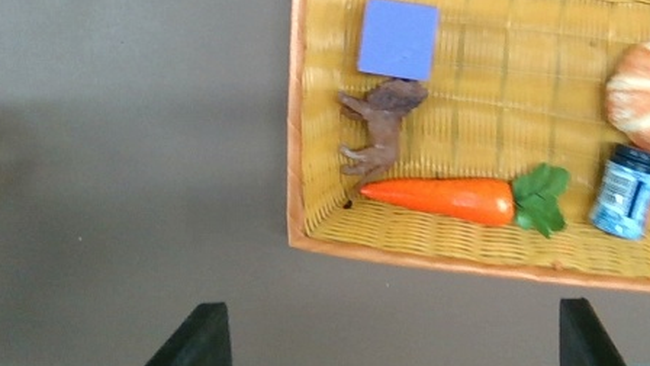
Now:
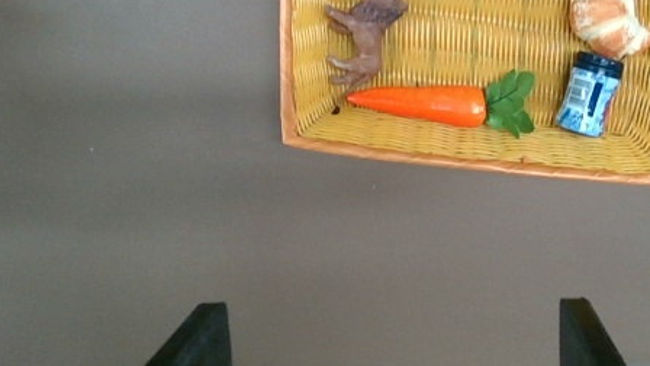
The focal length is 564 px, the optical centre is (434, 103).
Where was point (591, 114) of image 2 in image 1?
[630, 214]
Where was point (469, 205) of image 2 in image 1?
[493, 308]
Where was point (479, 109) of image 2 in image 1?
[506, 206]
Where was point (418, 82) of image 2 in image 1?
[438, 171]
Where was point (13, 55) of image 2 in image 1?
[0, 137]
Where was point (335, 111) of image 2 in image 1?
[347, 204]
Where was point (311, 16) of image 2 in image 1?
[322, 102]
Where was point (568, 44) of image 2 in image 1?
[603, 133]
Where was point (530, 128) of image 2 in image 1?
[561, 225]
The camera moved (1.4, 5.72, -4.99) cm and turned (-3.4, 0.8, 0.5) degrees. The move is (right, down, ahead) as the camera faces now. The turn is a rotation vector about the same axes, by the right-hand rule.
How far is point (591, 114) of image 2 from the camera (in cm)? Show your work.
Same point in image 1: (630, 214)
Lens distortion: small
Without the rotation = (630, 214) rotated by (3.4, -0.8, -0.5) degrees = (620, 178)
Disparity in y = 178 - 114 = 64 px
Pixels from centre = 178 - 103 = 75 px
Depth = (focal length * move down - pixels from centre * move ahead) / disparity = (564 * 5.72 - 75 * (-4.99)) / 64 = (3226.08 - (-374.25)) / 64 = 3600.33 / 64 = 56.3 cm
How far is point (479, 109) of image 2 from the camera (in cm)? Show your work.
Same point in image 1: (506, 206)
Lens distortion: small
Without the rotation = (506, 206) rotated by (3.4, -0.8, -0.5) degrees = (498, 171)
Disparity in y = 171 - 109 = 62 px
Pixels from centre = 171 - 103 = 68 px
Depth = (focal length * move down - pixels from centre * move ahead) / disparity = (564 * 5.72 - 68 * (-4.99)) / 62 = (3226.08 - (-339.32)) / 62 = 3565.4 / 62 = 57.5 cm
